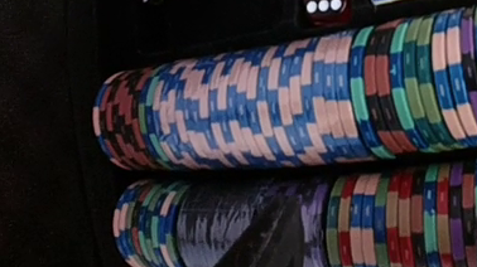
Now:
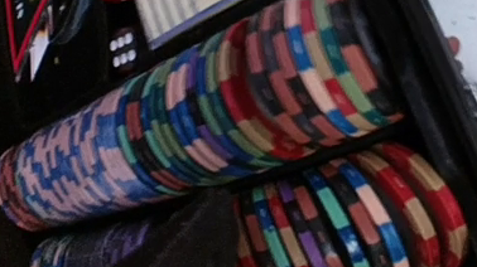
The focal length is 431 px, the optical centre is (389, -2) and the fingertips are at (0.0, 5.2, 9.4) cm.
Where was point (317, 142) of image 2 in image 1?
out of view
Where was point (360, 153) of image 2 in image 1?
out of view
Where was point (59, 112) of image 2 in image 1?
[209, 46]
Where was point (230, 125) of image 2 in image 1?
out of view
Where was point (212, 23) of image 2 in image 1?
out of view
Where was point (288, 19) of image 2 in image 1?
out of view
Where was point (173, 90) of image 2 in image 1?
[443, 51]
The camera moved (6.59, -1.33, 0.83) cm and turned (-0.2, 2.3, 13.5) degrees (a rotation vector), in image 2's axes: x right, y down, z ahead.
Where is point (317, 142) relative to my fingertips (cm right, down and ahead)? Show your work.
In image 1: out of view, so can't triangulate
Estimated depth ≈ 9.5 cm
Right of the camera ≈ -1.7 cm
Down from the camera ≈ 3.4 cm
From the fingertips = (right, down, depth) - fingertips = (-1.7, 3.4, 9.5) - (0.0, 5.2, 9.4) = (-1.7, -1.8, 0.1) cm
Between the fingers? maybe
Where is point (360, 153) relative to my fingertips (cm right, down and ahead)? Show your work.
In image 1: out of view, so can't triangulate
Estimated depth ≈ 10.2 cm
Right of the camera = (x - centre x) · depth / focal length = (360 - 389) · 10.2 / 431 = -0.7 cm
Down from the camera = (y - centre y) · depth / focal length = (153 - (-2)) · 10.2 / 431 = 3.7 cm
From the fingertips = (right, down, depth) - fingertips = (-0.7, 3.7, 10.2) - (0.0, 5.2, 9.4) = (-0.7, -1.5, 0.8) cm
Between the fingers? maybe
